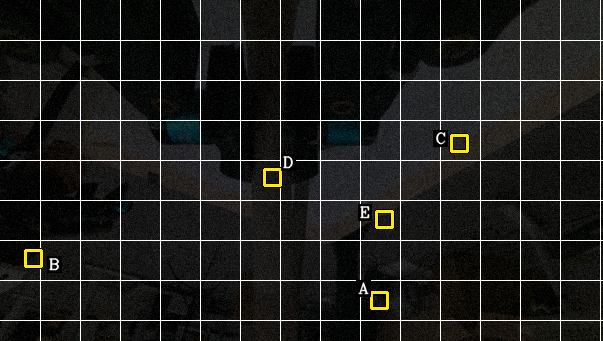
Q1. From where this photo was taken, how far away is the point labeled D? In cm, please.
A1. 10

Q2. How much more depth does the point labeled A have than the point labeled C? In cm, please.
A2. 195

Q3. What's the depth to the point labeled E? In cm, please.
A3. 186

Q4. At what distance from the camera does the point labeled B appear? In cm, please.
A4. 297

